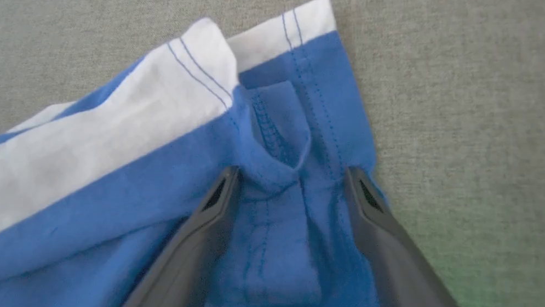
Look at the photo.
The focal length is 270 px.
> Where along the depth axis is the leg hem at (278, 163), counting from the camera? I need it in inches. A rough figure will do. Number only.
4
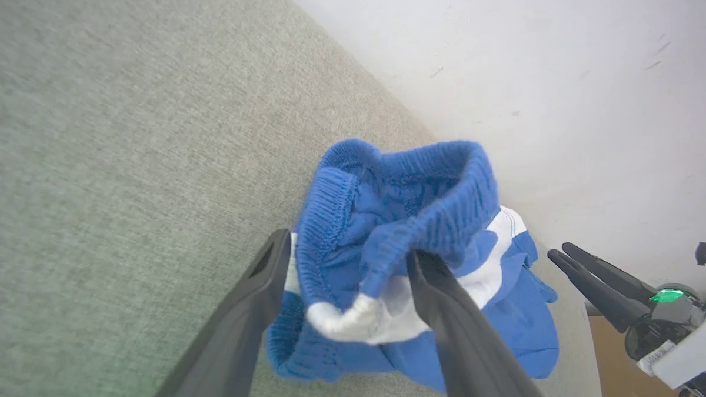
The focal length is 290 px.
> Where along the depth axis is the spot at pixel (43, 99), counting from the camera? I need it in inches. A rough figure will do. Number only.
4
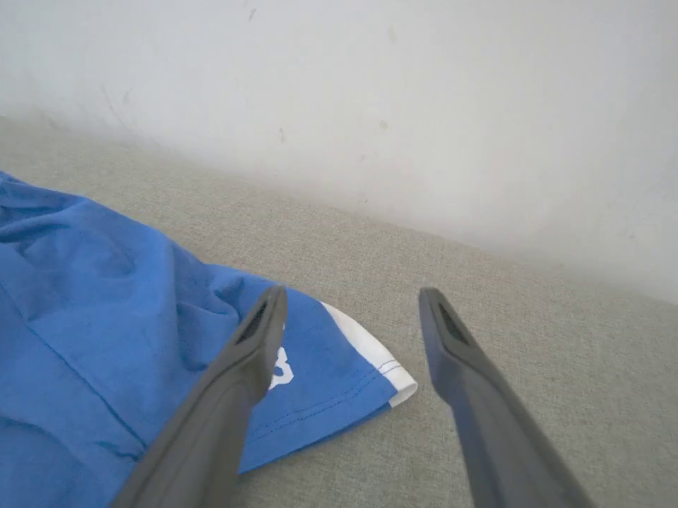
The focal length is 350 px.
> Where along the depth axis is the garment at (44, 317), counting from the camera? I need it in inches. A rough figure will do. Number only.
7
